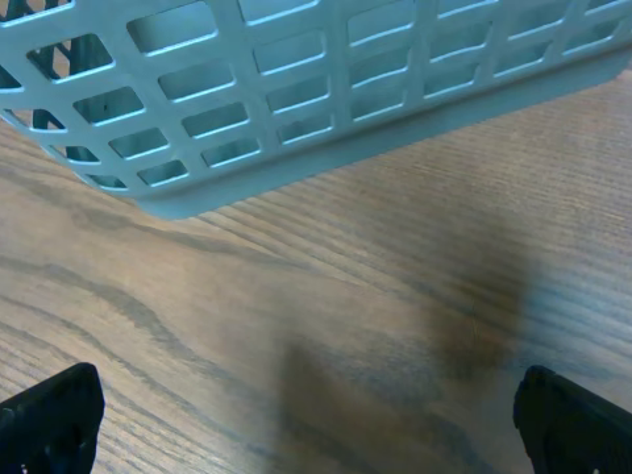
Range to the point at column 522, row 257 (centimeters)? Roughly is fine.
21

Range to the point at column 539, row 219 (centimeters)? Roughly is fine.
22

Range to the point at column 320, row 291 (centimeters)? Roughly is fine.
21

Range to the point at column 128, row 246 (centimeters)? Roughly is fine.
24

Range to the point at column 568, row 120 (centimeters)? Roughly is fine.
24

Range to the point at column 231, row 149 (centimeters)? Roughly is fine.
20

